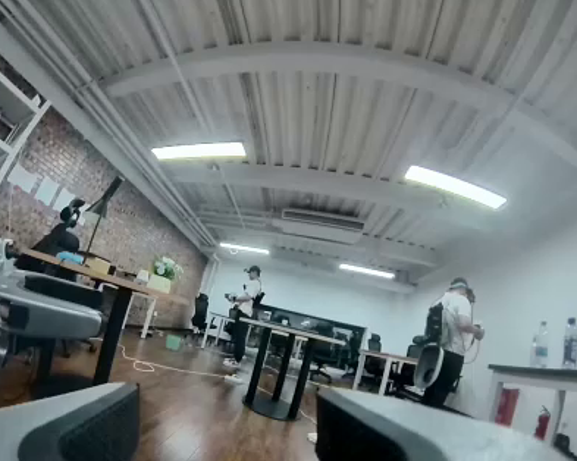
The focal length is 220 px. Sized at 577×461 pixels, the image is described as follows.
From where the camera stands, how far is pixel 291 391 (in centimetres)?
234.8

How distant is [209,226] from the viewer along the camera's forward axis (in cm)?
487.5

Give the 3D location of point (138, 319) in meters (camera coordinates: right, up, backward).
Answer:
(-2.798, -1.629, -3.318)

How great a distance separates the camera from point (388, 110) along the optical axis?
7.580ft

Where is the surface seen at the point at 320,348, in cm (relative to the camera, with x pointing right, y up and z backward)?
(70.4, -220.0, -392.4)

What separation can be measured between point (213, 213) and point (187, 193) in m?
0.731

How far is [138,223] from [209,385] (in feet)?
9.961

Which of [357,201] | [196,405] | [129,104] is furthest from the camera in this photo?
[357,201]

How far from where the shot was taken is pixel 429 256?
4585 millimetres

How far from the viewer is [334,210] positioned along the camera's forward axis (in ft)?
13.816

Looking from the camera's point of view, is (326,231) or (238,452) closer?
(238,452)

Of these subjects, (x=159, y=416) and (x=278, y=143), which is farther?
(x=278, y=143)

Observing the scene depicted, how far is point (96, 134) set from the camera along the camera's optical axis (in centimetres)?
219.2

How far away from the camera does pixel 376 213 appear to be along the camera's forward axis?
4037 mm

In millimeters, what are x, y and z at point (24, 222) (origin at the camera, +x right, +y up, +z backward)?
(-2678, 268, -1321)

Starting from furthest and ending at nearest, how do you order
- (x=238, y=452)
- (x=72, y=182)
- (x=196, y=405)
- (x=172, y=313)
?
(x=172, y=313)
(x=72, y=182)
(x=196, y=405)
(x=238, y=452)

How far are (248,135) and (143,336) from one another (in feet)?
11.338

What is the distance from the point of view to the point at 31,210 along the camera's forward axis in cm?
141.3

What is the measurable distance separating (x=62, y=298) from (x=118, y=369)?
6.286 ft

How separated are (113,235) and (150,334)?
1.930 m

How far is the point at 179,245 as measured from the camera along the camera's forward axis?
15.837ft

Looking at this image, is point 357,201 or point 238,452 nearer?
point 238,452

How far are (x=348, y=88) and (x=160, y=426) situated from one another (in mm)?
3120
